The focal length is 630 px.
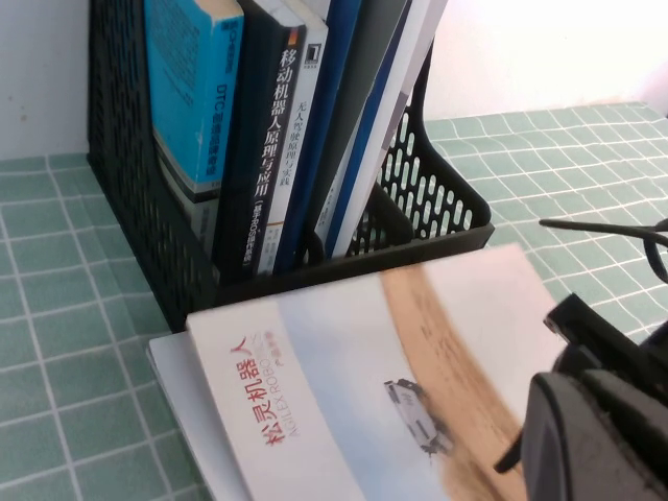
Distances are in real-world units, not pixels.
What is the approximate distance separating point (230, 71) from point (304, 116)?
4.7cm

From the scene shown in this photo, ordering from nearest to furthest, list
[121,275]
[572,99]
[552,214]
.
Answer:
1. [121,275]
2. [552,214]
3. [572,99]

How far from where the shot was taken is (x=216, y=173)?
1.299ft

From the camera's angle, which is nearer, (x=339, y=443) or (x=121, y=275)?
(x=339, y=443)

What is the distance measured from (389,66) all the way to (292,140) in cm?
6.8

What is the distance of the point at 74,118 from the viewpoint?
0.559 meters

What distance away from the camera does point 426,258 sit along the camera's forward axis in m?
0.498

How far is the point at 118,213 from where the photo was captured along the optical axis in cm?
53.7

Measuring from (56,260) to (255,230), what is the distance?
0.182m

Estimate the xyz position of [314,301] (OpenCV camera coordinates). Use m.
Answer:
(-0.015, 0.030, 0.437)

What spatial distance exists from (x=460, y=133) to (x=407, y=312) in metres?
0.430

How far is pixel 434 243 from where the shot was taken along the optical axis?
1.602ft

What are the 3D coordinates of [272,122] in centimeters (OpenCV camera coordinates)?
(-3.5, -7.4, 35.0)

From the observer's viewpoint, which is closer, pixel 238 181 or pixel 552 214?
pixel 238 181

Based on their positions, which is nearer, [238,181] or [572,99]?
[238,181]

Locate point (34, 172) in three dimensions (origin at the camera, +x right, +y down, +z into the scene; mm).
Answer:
(-260, -73, 553)

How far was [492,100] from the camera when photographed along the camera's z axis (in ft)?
2.873

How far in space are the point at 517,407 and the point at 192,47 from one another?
1.043 feet

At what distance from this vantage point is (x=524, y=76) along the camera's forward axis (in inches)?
34.48

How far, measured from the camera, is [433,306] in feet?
1.575

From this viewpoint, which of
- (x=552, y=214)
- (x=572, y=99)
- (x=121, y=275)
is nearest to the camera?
(x=121, y=275)

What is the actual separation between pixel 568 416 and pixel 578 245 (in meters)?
0.666

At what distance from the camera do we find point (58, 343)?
44.0 centimetres
